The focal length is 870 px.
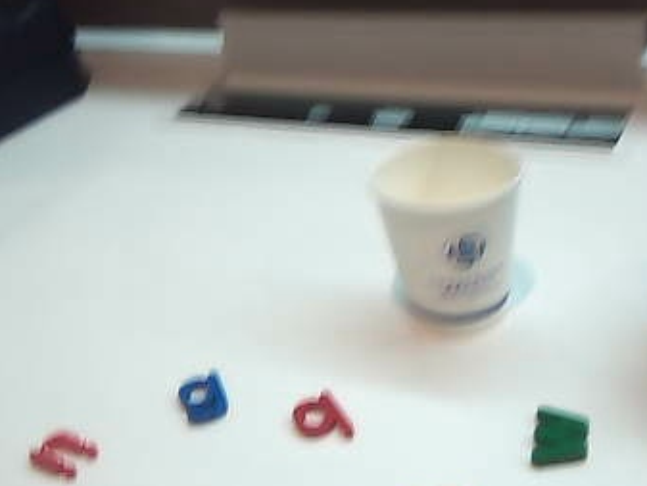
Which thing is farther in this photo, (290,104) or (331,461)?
(290,104)

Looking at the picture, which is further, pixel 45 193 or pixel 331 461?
pixel 45 193

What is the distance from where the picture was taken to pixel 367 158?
2.075 feet

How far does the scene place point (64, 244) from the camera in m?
0.60

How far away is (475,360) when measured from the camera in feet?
1.41

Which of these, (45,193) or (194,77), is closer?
(45,193)

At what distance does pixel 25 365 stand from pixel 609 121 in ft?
1.37

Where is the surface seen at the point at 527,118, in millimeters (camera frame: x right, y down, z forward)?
(148, -91, 643)

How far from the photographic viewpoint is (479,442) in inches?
15.08

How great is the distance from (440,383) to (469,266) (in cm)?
5.9

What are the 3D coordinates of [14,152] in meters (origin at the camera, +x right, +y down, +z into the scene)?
(-0.259, -0.075, 0.750)

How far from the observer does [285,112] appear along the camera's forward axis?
72.3cm

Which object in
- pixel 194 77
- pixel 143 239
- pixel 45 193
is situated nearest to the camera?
pixel 143 239

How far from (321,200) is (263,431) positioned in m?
0.22

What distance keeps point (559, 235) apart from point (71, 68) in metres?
0.50

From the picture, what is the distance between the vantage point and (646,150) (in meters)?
0.57

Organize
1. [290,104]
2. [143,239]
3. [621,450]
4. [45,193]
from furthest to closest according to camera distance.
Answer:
[290,104] → [45,193] → [143,239] → [621,450]

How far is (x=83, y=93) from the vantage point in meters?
0.84

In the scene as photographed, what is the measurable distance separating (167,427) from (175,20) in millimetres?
536

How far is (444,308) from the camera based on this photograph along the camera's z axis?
438mm

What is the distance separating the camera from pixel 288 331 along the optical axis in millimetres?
476

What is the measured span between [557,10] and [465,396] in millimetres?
389

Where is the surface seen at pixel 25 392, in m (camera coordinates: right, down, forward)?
(-0.160, 0.081, 0.471)
